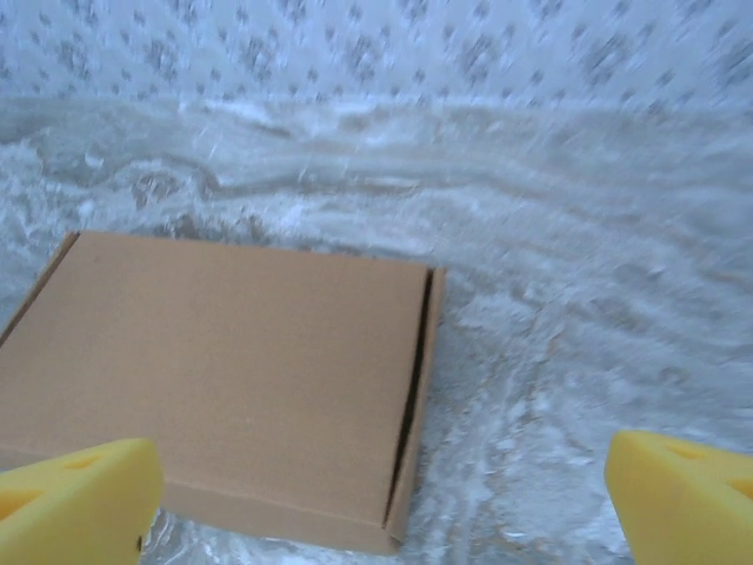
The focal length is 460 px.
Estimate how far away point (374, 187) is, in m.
0.414
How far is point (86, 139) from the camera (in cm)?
50.4
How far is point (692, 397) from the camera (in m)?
0.285
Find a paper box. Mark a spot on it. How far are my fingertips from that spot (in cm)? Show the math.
Where the fingertips would meet: at (383, 457), depth ~ 9.3 cm
Paper box: at (225, 377), depth ~ 26.6 cm
Forward = object depth - fingertip depth = 26.6 - 9.3 = 17.3 cm
Right of the fingertips ~ -9.0 cm
Down from the fingertips ~ 1.9 cm
Straight-line distance = sqrt(forward**2 + right**2 + down**2) = sqrt(17.3**2 + (-9.0)**2 + 1.9**2) = 19.6 cm
